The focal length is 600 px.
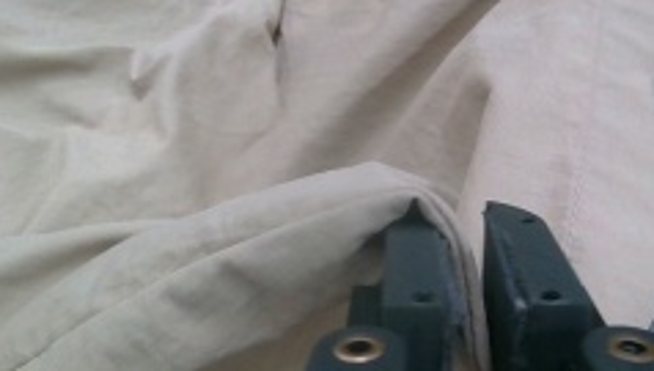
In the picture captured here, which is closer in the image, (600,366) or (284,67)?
(600,366)

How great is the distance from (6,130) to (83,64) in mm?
54

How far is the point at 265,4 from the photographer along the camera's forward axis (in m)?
0.343

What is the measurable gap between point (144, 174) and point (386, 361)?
209 millimetres

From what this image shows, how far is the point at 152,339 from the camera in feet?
0.448

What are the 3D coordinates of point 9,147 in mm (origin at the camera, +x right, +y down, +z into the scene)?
(-122, -14, 249)

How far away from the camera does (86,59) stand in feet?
0.964

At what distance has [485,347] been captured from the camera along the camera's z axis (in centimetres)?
8.8

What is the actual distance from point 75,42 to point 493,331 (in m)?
0.273

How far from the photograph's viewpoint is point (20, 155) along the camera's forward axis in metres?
0.249

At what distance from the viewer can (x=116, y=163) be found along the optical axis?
0.256 meters

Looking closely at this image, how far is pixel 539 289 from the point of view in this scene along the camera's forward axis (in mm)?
73

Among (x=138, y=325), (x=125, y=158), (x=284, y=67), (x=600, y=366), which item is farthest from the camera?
(x=284, y=67)

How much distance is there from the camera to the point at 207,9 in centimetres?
35.0

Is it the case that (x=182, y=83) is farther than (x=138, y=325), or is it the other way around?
(x=182, y=83)

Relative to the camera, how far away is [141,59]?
302mm

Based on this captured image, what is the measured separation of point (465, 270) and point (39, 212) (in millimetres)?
187

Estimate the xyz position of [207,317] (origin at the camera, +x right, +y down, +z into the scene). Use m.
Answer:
(-0.026, 0.029, 0.135)

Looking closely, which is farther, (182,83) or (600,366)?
(182,83)

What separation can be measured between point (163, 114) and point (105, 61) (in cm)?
4.4

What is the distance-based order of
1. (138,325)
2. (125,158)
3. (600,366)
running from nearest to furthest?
(600,366) < (138,325) < (125,158)

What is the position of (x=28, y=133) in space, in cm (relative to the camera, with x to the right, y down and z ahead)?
(-11.8, -2.0, 25.8)

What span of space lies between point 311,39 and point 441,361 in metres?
0.289
